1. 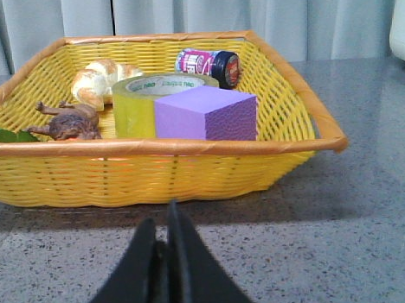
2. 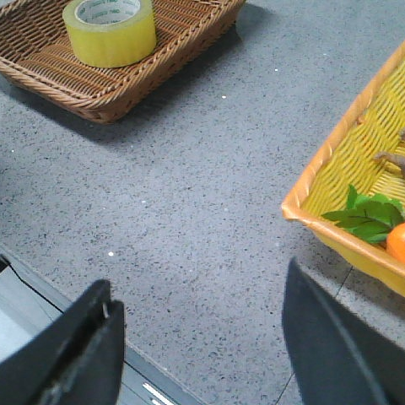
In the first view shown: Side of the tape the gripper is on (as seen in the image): right
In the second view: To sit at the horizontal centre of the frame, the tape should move right.
